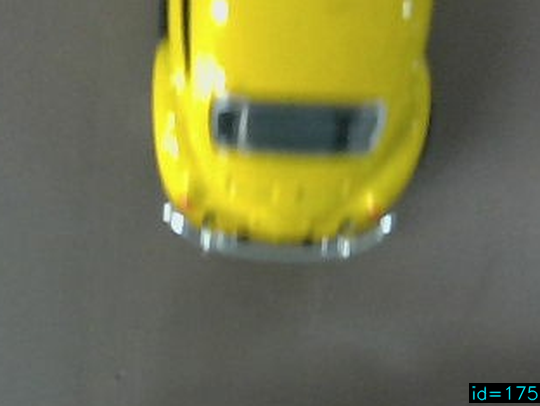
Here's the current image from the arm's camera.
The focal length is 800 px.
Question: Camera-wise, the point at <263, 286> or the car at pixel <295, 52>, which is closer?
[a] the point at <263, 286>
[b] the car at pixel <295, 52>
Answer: b

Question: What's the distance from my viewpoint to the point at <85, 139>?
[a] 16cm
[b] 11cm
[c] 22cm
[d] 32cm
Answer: a

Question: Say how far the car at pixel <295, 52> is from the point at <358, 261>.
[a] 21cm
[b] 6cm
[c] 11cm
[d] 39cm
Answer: b

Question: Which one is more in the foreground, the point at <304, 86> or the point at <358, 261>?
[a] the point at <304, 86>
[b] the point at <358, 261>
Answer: a

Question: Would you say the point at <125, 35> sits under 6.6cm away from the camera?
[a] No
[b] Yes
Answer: a

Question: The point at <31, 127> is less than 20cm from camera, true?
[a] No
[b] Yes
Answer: b

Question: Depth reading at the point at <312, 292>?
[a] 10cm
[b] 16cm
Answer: b

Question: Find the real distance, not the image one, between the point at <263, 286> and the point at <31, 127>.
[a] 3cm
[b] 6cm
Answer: b

